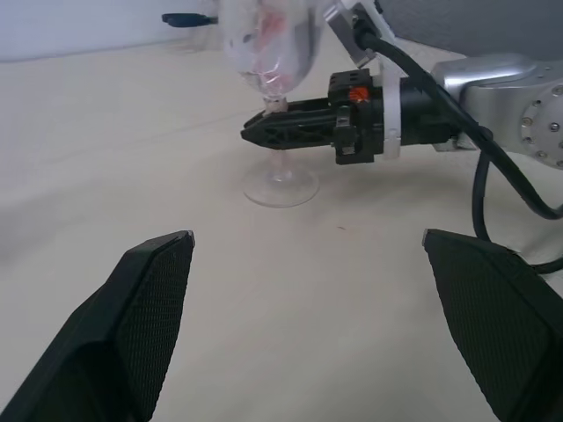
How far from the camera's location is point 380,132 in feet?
0.785

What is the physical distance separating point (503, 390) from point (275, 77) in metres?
0.213

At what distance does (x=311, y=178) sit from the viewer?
0.321 meters

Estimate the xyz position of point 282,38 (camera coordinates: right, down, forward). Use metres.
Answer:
(0.000, -0.108, 0.220)

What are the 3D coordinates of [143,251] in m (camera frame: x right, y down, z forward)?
(-0.031, 0.009, 0.077)

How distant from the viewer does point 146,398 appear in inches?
2.68

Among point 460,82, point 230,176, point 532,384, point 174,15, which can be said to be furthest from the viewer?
point 174,15

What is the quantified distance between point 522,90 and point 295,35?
0.140 meters

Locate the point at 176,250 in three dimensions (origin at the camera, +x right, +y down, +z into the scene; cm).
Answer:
(-2.7, 1.0, 8.9)

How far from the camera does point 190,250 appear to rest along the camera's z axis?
0.102 m

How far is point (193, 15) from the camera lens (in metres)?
0.604

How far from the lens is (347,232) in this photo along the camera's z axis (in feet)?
0.869

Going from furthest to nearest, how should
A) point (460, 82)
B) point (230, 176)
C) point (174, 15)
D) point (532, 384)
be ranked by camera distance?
point (174, 15) → point (230, 176) → point (460, 82) → point (532, 384)

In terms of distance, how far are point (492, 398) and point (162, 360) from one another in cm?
7.0

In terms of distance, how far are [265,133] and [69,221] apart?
16.7cm

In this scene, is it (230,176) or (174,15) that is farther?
(174,15)

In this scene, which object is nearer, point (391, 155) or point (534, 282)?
point (534, 282)

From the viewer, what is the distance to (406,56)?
0.202m

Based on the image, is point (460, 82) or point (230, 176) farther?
point (230, 176)

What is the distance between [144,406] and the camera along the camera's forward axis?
0.067 meters

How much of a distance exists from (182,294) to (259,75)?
0.181 metres

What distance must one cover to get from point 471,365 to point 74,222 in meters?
0.282

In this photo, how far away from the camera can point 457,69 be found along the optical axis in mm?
223
